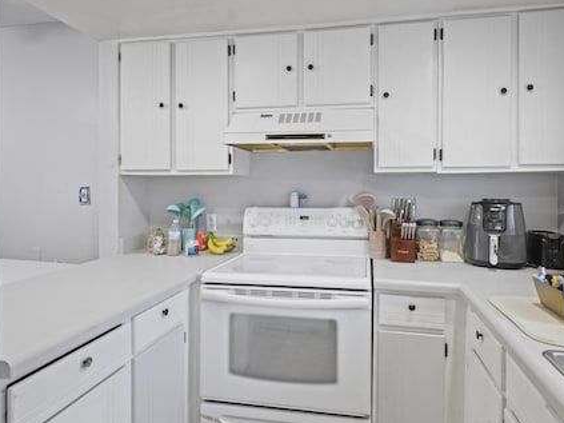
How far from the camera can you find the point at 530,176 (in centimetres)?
196

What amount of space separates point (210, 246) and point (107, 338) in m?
1.02

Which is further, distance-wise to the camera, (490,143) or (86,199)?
(86,199)

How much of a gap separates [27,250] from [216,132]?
170cm

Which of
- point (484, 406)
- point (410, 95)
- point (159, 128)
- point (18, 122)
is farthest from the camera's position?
point (18, 122)

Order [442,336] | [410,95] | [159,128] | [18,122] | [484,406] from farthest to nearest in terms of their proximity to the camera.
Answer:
[18,122] > [159,128] > [410,95] > [442,336] > [484,406]

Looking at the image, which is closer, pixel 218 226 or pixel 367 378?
pixel 367 378

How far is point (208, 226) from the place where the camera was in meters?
2.42

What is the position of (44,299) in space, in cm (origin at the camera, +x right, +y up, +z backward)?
(-90, -33, -140)

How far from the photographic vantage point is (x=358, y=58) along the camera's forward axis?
1.87 m

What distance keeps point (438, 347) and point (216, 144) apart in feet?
5.21

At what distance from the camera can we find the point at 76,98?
8.05 ft

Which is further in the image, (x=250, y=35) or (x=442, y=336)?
(x=250, y=35)

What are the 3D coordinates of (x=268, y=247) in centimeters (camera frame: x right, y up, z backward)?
(-8, -22, -217)

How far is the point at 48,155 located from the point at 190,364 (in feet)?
6.02

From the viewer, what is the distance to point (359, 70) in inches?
73.8

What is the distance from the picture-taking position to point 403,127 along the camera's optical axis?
1851 mm

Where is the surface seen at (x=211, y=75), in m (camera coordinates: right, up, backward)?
(-0.42, 0.83, -2.08)

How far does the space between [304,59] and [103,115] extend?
4.34 feet

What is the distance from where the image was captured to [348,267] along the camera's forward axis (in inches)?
70.7

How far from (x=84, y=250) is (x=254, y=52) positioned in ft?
5.87

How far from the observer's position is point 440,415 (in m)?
1.54

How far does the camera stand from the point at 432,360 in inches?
60.5
